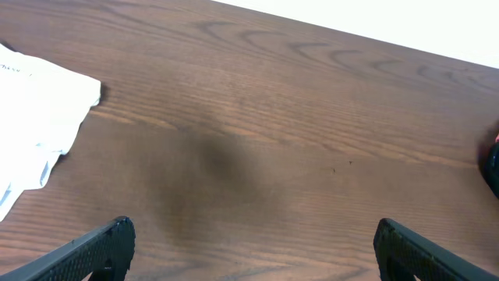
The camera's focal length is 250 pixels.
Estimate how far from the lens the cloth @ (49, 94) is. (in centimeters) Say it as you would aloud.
thirty-three centimetres
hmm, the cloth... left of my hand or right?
left
